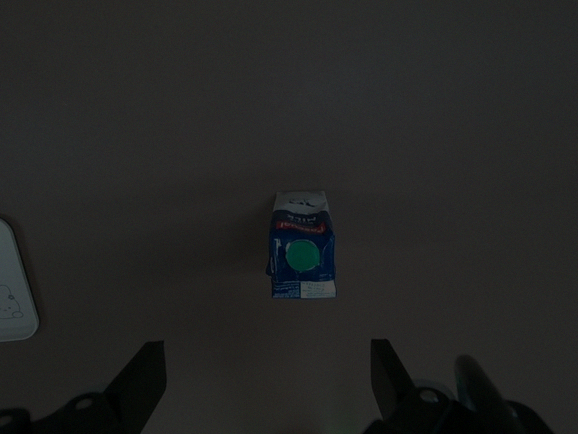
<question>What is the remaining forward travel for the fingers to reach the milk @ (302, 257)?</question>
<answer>About 7.5 inches.</answer>
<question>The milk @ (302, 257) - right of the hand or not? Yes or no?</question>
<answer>Yes.</answer>
